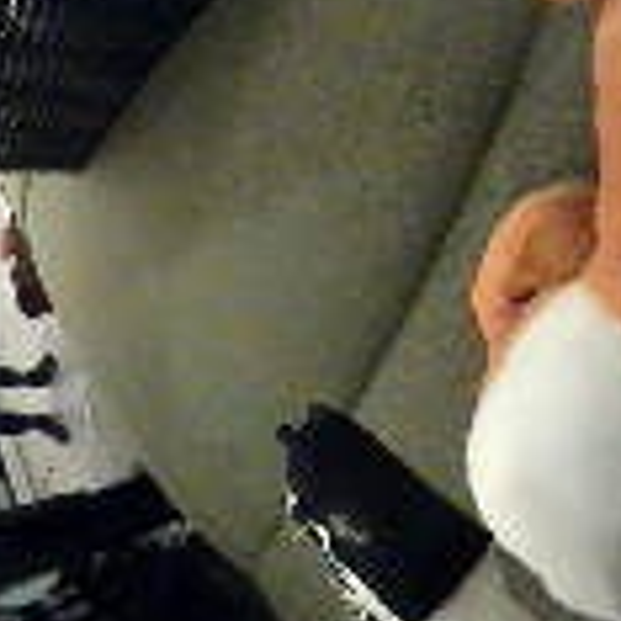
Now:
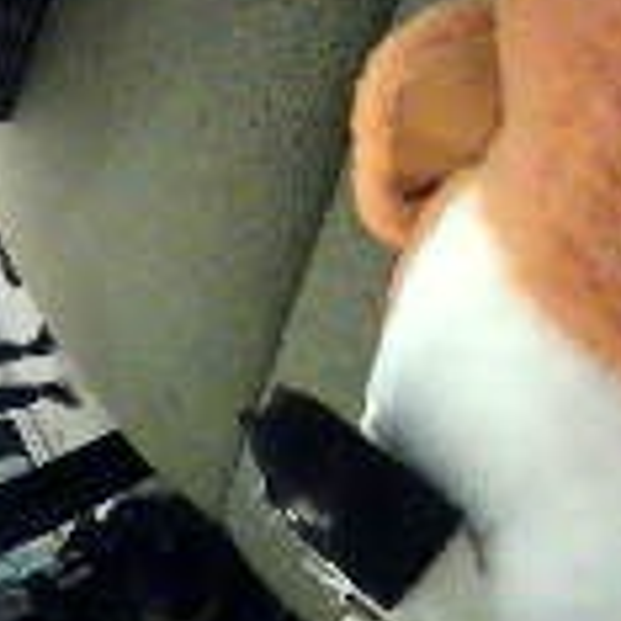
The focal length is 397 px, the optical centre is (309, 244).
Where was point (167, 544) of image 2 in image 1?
[168, 587]
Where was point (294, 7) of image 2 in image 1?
[384, 146]
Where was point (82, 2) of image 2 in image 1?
[172, 86]
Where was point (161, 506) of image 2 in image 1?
[176, 551]
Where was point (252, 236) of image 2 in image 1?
[328, 320]
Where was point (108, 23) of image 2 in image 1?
[201, 114]
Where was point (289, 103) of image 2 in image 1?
[373, 221]
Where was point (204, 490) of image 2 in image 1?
[236, 535]
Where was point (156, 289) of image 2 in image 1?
[223, 351]
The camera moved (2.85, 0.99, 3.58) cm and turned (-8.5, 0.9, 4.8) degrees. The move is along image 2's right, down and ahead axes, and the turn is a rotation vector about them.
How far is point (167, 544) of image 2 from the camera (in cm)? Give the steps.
Match in image 1: (168, 587)
Lens distortion: too large to triangulate
Estimated depth ≈ 46.1 cm
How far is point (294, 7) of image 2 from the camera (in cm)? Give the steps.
Match in image 1: (384, 146)
Lens distortion: too large to triangulate
Estimated depth ≈ 11.5 cm
